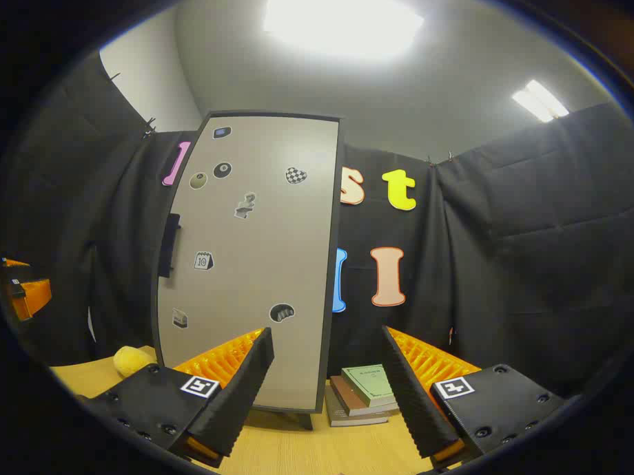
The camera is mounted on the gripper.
Question: For the cabinet at [251, 262] and pixel [444, 127], which is farther from the camera?
Answer: Pixel [444, 127].

Question: what is distance of pixel [304, 197] to the camera
Answer: 17.7 inches.

Question: Work out how far pixel [227, 298] is from the camera's viewpoint.
Answer: 15.6 inches.

Question: Along the viewing direction, how far away is pixel [508, 191]?
Answer: 21.8 inches.

Question: Is it more than 70 inches from the camera to pixel [344, 244]? (yes/no)
Answer: No.

Question: Determine whether pixel [282, 119] is positioned at a distance of less than 40 inches from the camera. (yes/no)
Answer: Yes.

Question: Estimate the camera's range to pixel [402, 206].
Answer: 41.8 inches.

